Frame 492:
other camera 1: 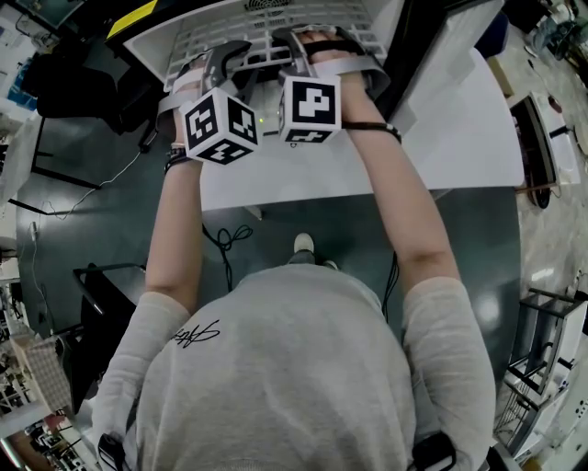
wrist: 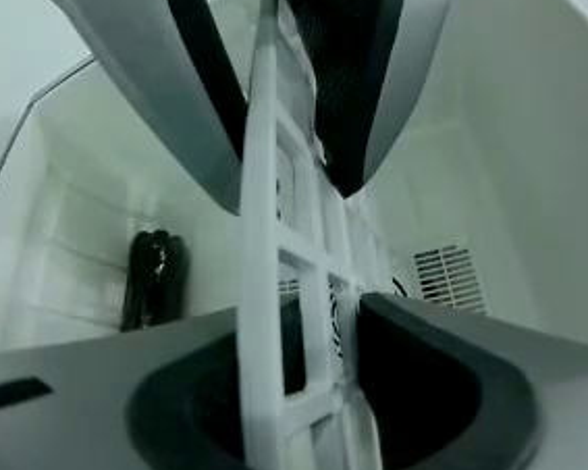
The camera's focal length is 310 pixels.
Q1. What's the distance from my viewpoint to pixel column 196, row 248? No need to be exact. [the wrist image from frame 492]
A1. Roughly 38 centimetres

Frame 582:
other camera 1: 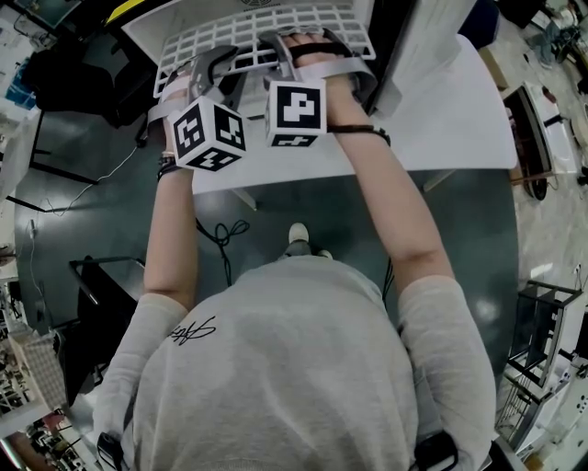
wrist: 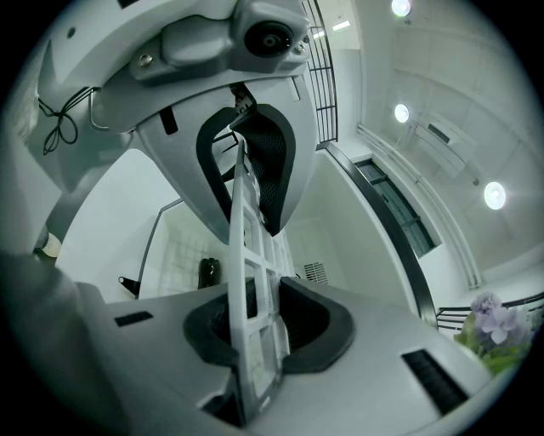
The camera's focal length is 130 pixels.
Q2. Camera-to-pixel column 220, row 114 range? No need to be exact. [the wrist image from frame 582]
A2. Roughly 6 centimetres

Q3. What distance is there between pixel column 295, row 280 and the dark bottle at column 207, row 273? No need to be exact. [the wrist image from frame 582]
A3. Roughly 34 centimetres

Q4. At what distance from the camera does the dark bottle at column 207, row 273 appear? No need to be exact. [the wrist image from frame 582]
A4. Roughly 33 centimetres

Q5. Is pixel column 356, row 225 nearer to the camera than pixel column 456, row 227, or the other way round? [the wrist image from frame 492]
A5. Pixel column 356, row 225

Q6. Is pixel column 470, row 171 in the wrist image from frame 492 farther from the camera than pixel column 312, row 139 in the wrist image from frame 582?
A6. Yes

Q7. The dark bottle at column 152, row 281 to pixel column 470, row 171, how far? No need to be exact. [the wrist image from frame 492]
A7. Roughly 34 centimetres

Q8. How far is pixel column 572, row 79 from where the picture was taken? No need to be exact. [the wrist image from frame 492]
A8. Roughly 9 centimetres

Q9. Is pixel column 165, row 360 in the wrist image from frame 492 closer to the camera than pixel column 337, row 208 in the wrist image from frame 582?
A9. Yes

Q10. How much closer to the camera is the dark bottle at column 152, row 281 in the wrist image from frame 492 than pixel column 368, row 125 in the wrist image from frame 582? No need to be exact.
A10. 323 centimetres

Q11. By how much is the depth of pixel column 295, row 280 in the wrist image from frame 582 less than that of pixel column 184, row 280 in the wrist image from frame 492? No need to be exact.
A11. 30 centimetres

